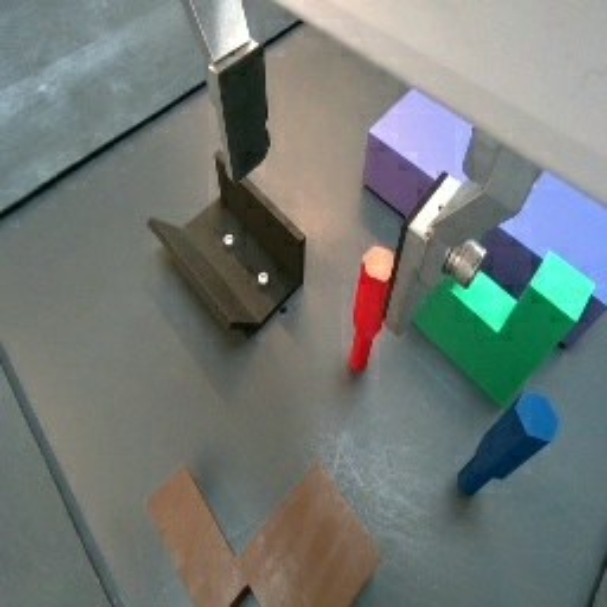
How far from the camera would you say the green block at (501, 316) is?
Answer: Around 27 cm
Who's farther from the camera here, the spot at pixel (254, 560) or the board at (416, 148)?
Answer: The board at (416, 148)
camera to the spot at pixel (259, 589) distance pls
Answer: Around 22 cm
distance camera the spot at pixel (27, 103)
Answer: Around 39 cm
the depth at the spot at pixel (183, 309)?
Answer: Around 34 cm
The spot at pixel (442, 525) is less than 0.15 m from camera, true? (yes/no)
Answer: No
